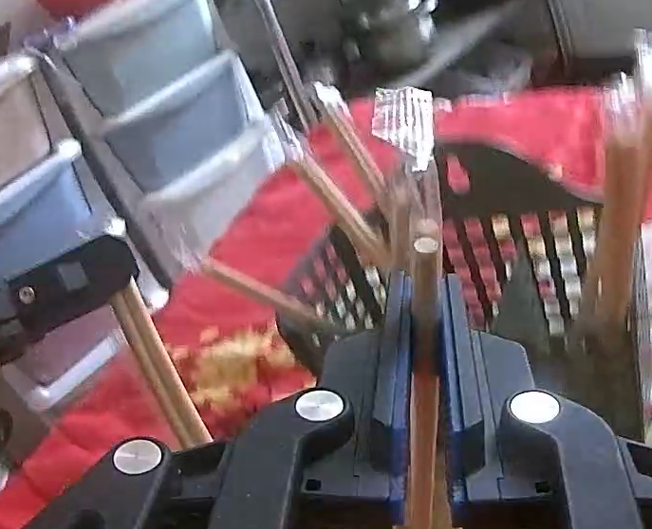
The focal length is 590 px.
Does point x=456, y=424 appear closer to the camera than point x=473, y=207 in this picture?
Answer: Yes
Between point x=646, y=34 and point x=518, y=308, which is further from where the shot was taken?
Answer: My answer is point x=646, y=34.
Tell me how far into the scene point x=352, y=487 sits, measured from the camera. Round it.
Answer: 8 centimetres.
